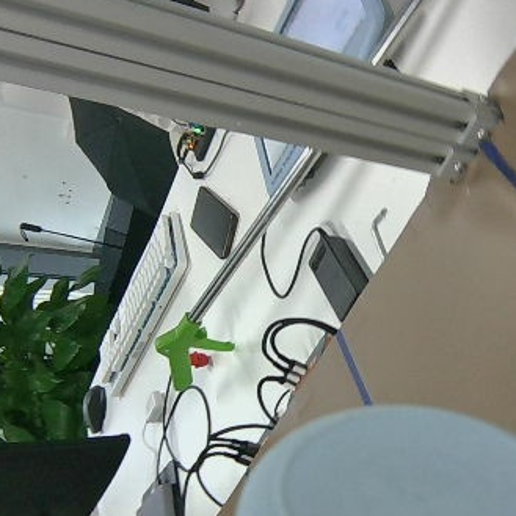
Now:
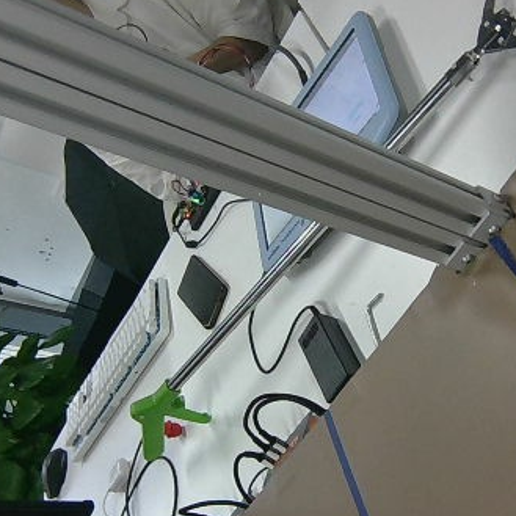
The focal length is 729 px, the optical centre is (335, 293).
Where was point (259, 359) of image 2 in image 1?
[274, 285]
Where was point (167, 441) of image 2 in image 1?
[194, 371]
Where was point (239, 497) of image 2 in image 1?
[265, 420]
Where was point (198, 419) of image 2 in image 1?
[221, 348]
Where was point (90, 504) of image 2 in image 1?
[126, 437]
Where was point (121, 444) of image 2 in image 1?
[154, 377]
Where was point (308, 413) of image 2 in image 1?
[324, 334]
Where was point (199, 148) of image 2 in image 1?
[166, 83]
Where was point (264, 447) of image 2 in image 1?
[284, 371]
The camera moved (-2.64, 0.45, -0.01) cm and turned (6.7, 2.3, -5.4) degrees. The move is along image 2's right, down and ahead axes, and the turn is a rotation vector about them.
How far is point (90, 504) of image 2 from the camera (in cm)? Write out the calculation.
In image 1: (126, 437)
Lens distortion: small
With the camera's turn undone = (126, 437) rotated by (-6.7, -2.3, 5.4) degrees = (70, 508)
Disparity in x = 70 - 90 = -20 px
Pixels from centre = 70 - 335 = -265 px
Depth = (focal length * move right - pixels from centre * move ahead) / disparity = (729 * (-2.64) - (-265) * (-0.01)) / (-20) = (-1924.56 - 2.65) / (-20) = -1927.21 / (-20) = 96.4 cm
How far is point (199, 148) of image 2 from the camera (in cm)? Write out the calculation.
In image 1: (166, 83)
Lens distortion: small
With the camera's turn undone = (166, 83) rotated by (-6.7, -2.3, 5.4) degrees = (156, 155)
Disparity in x = 156 - 199 = -43 px
Pixels from centre = 156 - 335 = -179 px
Depth = (focal length * move right - pixels from centre * move ahead) / disparity = (729 * (-2.64) - (-179) * (-0.01)) / (-43) = (-1924.56 - 1.79) / (-43) = -1926.35 / (-43) = 44.8 cm
